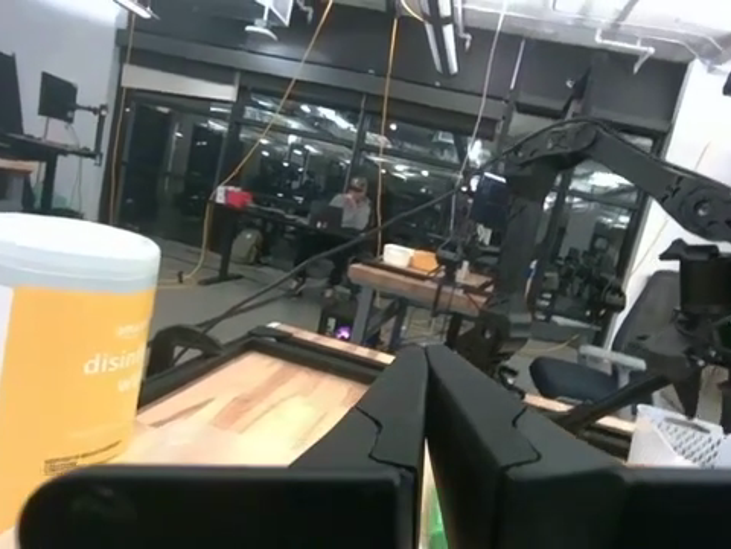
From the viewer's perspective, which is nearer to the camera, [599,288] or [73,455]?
[73,455]

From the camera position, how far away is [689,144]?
4.135 meters

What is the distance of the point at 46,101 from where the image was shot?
3.751 m

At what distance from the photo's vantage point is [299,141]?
4.970 metres

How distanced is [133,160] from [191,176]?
2.047 feet

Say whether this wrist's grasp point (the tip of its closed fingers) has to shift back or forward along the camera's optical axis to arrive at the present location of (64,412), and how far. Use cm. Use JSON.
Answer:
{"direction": "forward", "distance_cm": 19.2}

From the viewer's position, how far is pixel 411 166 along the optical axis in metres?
4.862

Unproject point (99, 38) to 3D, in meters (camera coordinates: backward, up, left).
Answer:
(-4.735, 2.221, 2.505)

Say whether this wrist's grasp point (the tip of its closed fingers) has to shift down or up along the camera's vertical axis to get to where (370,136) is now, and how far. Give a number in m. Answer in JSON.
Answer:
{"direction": "up", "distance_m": 1.386}

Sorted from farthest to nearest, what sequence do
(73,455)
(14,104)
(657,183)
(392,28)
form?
(392,28) > (14,104) > (657,183) > (73,455)

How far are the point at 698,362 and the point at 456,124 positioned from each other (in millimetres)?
4585

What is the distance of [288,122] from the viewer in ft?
16.352

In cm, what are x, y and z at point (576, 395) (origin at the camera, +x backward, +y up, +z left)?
(-203.4, -51.0, -89.0)

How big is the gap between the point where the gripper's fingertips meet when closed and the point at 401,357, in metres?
0.016

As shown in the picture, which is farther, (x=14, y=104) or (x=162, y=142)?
(x=162, y=142)

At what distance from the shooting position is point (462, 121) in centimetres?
478.8

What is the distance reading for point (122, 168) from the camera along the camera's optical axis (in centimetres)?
510.0

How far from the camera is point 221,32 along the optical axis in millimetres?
5045

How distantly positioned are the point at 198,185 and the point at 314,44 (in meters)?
1.817

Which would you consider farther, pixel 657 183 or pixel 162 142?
pixel 162 142

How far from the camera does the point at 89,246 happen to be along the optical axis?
11.72 inches

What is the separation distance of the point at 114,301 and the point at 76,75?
17.149 feet

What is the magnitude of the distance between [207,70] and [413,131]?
2193 millimetres

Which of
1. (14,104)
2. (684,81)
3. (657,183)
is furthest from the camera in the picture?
(684,81)

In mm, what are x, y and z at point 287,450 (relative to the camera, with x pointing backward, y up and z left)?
(-530, -189, 84)

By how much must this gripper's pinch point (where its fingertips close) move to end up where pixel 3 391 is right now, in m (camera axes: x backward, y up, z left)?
(-0.178, -0.047, 0.221)

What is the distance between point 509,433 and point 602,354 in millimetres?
2261
